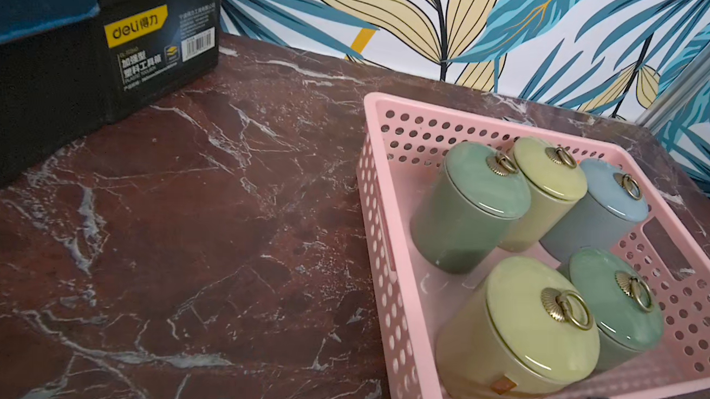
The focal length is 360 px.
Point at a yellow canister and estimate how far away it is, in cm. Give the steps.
Location: (551, 170)
Opposite edges: (540, 238), (552, 145)
Span in the image = sqrt((552 - 540)**2 + (238 - 145)**2) = 94 px
Actual span ~ 8.7 cm
Depth = focal length * actual span / span in the image = 360 * 8.7 / 94 = 33.3 cm
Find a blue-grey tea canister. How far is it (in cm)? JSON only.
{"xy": [612, 208], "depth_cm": 34.8}
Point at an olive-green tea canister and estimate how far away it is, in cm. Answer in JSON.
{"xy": [518, 343], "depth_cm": 21.0}
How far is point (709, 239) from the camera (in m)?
0.582
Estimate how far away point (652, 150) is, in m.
0.721
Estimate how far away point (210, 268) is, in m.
0.260
